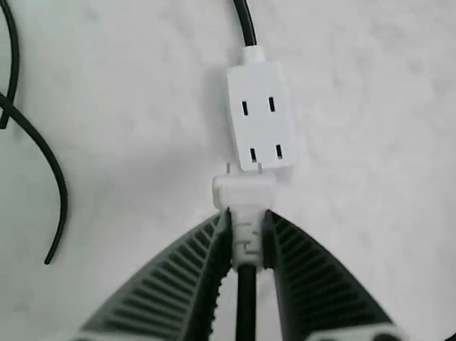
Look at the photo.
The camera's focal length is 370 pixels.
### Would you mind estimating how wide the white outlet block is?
About 1.1 in

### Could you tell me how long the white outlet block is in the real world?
About 2.3 in

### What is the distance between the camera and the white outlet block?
About 6.9 in

